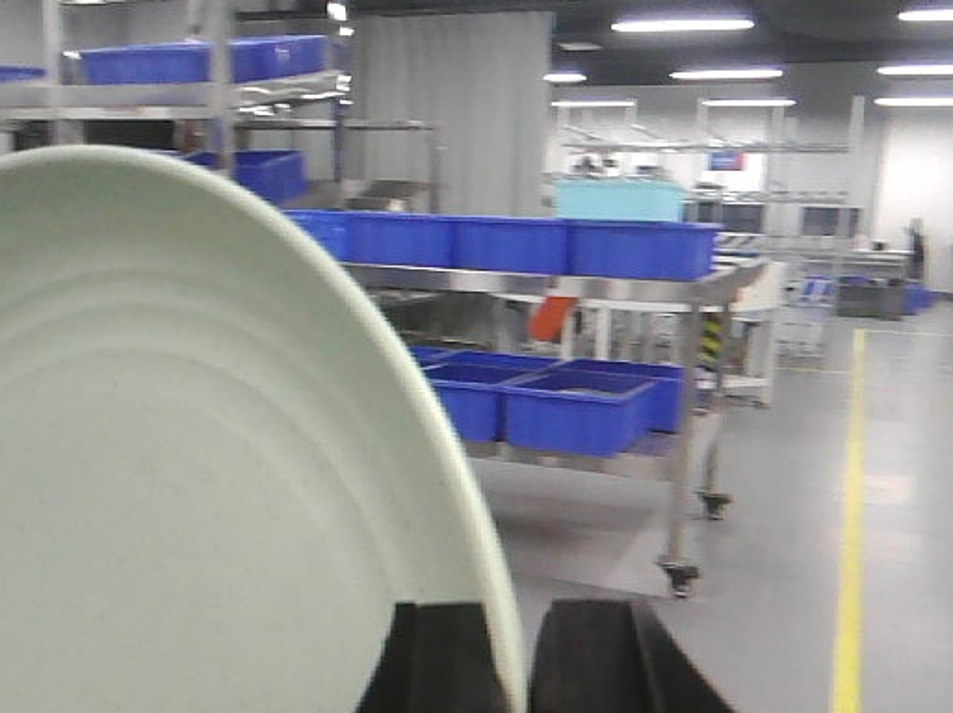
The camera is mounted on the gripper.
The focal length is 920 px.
<question>How long is the deep blue bin seen at (x=673, y=251), measured along its longest visible side? A rough figure will do.</question>
<answer>Around 0.4 m long.</answer>
<question>Is the deep blue bin seen at (x=673, y=251) more than 0.2 m wide, edge to edge?</question>
<answer>no</answer>
